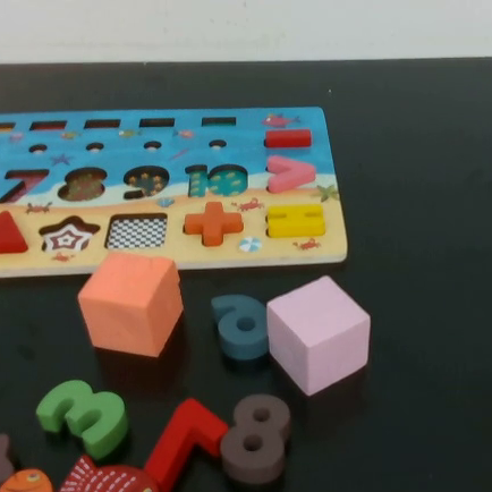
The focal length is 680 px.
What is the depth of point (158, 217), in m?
0.456
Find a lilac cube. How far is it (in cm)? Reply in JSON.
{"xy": [316, 332], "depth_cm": 33.3}
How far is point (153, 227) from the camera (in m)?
0.447
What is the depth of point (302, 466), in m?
0.317
